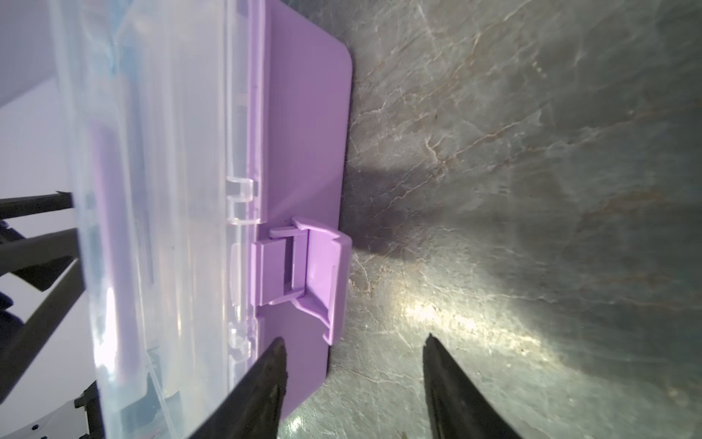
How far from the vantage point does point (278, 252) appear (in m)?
0.116

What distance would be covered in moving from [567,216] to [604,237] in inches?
0.50

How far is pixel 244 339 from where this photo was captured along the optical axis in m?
0.122

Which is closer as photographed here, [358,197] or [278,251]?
[278,251]

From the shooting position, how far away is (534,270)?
0.108 meters

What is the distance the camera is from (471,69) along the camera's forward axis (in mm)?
116

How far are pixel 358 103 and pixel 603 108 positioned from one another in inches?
4.56

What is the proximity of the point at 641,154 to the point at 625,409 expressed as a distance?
8.9 centimetres

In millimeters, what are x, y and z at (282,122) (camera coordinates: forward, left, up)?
(119, 33, 42)

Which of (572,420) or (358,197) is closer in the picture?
(572,420)

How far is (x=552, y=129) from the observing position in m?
0.100

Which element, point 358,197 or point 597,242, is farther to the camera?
point 358,197

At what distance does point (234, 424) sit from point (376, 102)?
15.0 centimetres

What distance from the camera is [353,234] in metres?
0.172

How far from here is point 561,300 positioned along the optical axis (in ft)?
0.338

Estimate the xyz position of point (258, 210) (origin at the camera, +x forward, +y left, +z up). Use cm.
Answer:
(11.0, 4.2, 0.2)

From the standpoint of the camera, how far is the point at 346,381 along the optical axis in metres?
0.193

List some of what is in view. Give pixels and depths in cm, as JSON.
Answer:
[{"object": "latch", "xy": [303, 273], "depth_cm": 12.6}]
